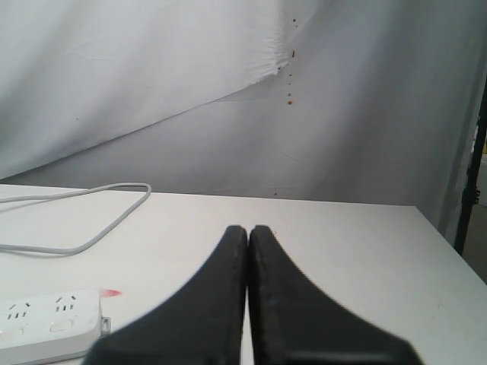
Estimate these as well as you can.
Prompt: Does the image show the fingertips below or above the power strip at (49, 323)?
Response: above

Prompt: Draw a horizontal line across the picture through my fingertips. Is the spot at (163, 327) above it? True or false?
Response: false

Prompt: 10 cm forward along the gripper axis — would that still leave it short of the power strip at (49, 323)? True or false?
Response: true

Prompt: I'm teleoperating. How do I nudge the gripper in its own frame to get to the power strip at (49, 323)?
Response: left 17.6 cm, then down 18.4 cm, then forward 17.5 cm

